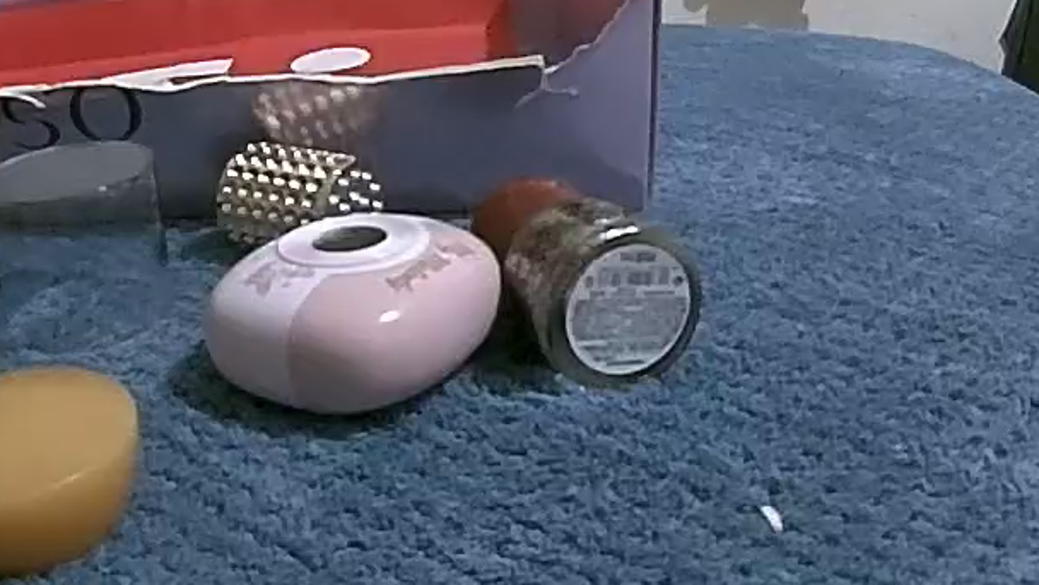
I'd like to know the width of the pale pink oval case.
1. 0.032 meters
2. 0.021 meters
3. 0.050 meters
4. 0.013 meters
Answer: 3.
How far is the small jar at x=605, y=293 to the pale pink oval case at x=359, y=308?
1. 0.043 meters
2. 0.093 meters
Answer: 1.
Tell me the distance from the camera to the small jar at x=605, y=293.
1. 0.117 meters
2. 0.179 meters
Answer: 2.
